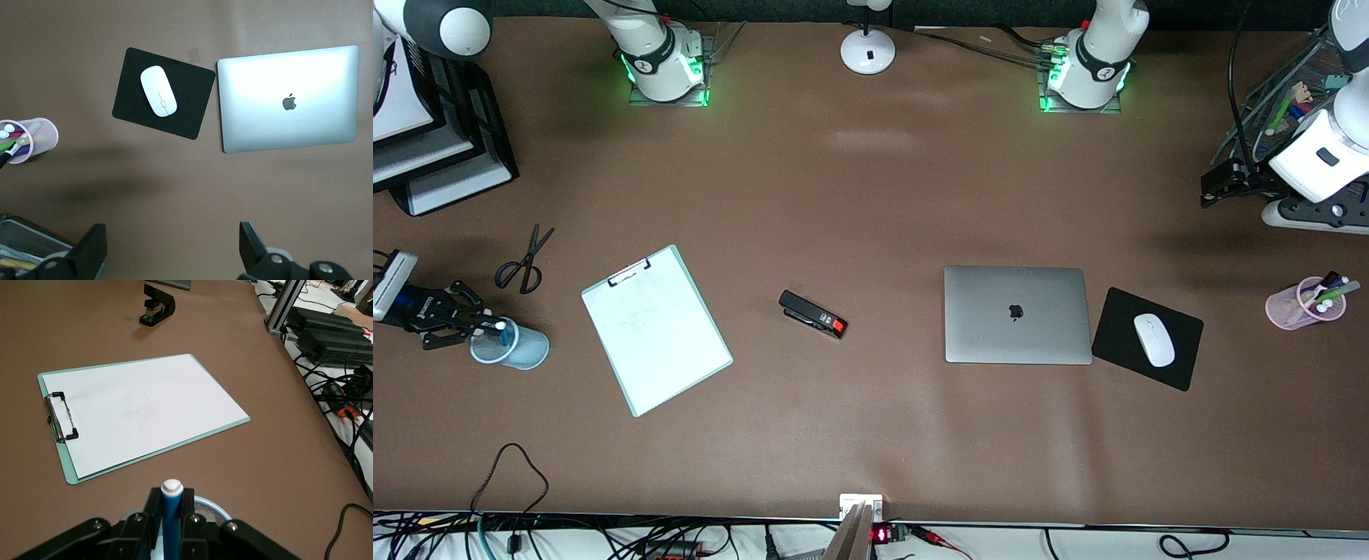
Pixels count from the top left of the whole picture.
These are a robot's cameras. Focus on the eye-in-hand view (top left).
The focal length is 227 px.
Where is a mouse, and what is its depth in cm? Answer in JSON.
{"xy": [158, 99], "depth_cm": 49.4}
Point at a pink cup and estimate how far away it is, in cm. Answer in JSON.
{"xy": [38, 136], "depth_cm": 47.4}
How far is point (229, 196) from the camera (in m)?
0.553
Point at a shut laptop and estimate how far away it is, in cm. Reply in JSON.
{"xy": [288, 99], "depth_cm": 50.0}
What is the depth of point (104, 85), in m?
0.514
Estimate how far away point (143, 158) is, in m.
0.543
